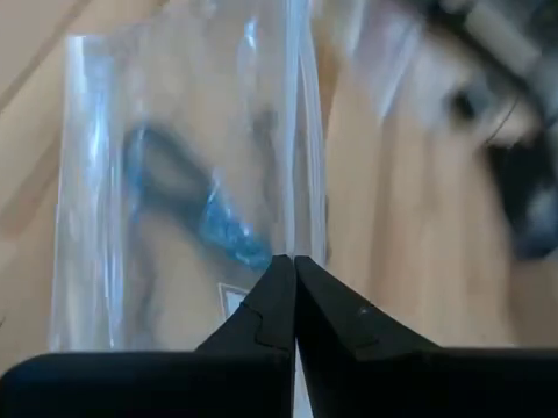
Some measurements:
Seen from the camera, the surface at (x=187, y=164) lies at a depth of 28 cm.
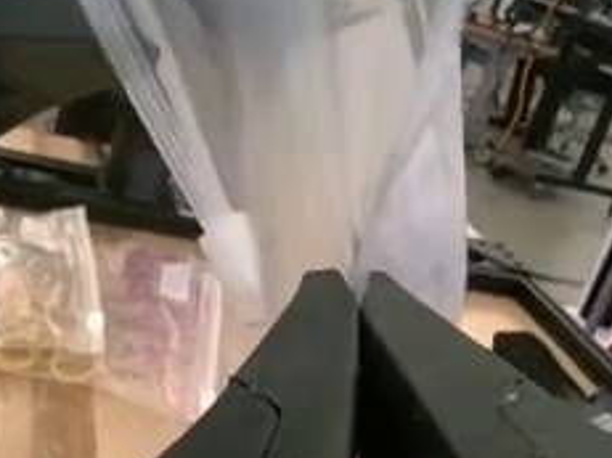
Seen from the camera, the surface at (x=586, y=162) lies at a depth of 497 cm.
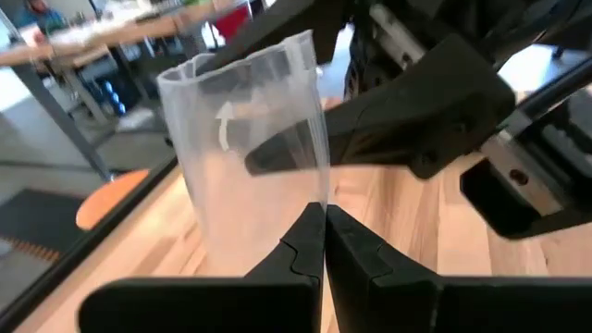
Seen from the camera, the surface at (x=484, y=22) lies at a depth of 11 cm.
